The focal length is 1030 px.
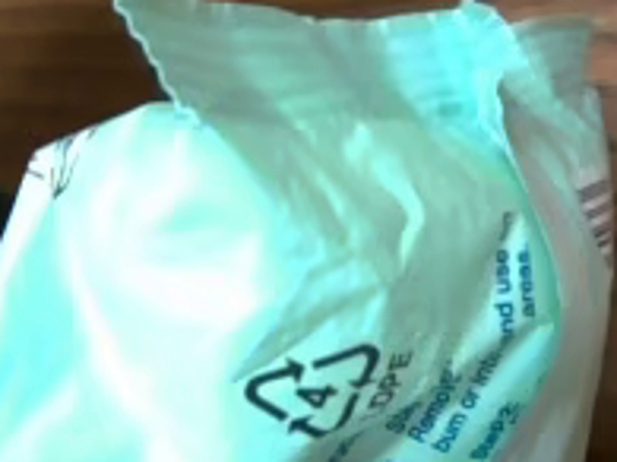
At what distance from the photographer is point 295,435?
0.286ft

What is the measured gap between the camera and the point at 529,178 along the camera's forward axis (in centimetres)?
10.2

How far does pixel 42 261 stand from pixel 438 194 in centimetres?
3.7

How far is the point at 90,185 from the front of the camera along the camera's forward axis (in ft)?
0.304

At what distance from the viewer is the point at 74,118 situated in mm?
194

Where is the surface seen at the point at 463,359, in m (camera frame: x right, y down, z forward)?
(0.014, 0.012, 0.095)

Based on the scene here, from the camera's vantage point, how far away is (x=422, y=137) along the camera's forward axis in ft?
0.317

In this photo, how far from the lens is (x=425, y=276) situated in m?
0.090

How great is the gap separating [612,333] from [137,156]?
75 mm

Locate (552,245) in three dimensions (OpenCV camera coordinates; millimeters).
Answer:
(23, 1, 100)

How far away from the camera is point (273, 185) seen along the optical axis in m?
0.085

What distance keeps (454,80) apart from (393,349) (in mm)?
30

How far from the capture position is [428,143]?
96 mm

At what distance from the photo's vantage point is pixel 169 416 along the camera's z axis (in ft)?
0.291

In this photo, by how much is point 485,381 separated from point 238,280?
0.027 metres

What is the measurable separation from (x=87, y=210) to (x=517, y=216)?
0.040m

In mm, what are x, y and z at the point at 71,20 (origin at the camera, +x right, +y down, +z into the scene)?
(-47, -42, 200)
